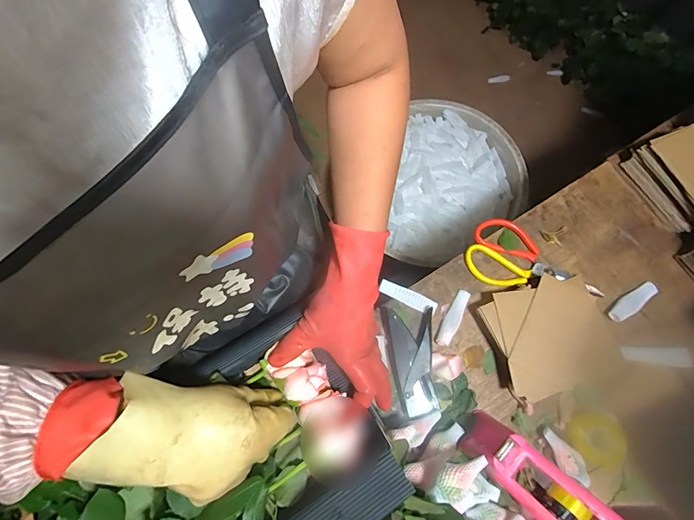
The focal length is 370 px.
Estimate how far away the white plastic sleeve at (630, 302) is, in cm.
54.8
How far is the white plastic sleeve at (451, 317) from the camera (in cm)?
54.7
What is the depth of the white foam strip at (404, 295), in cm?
56.5
